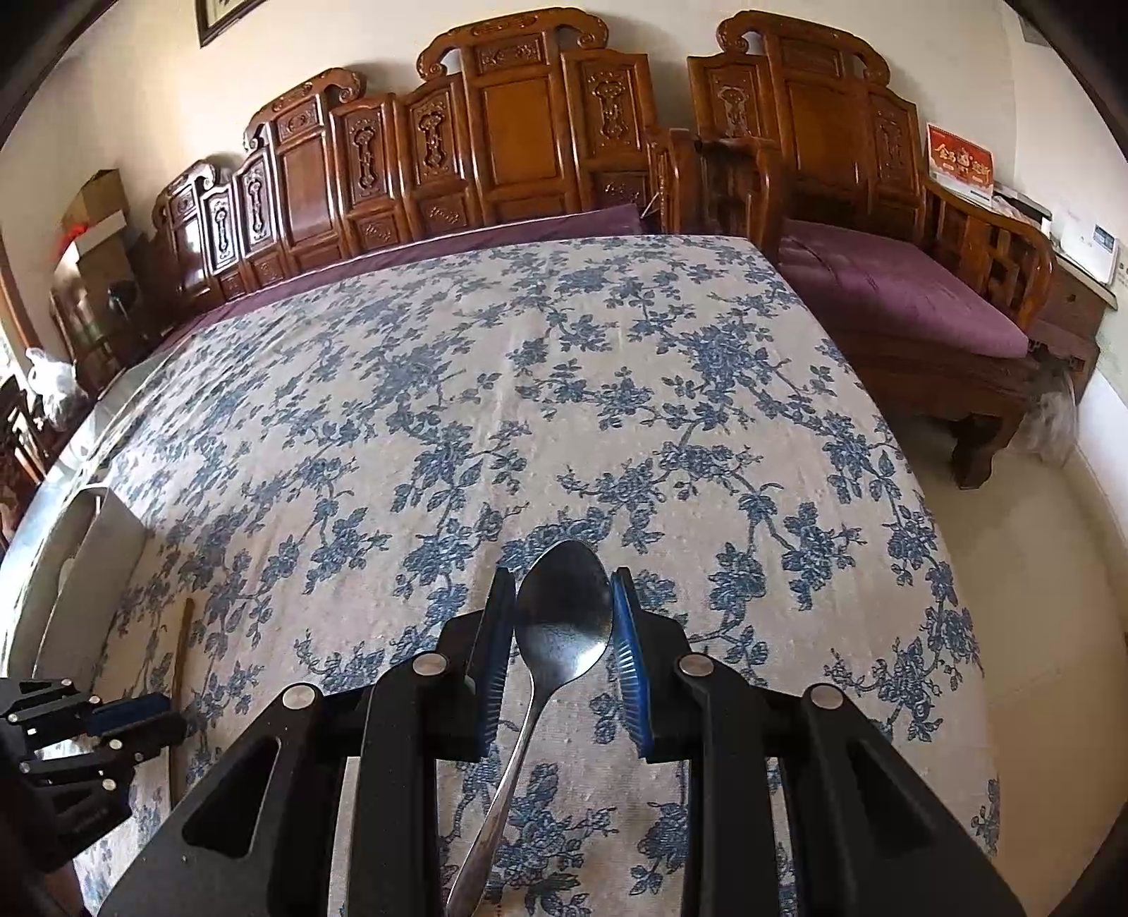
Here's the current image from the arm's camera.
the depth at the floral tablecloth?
Depth: 24.3 centimeters.
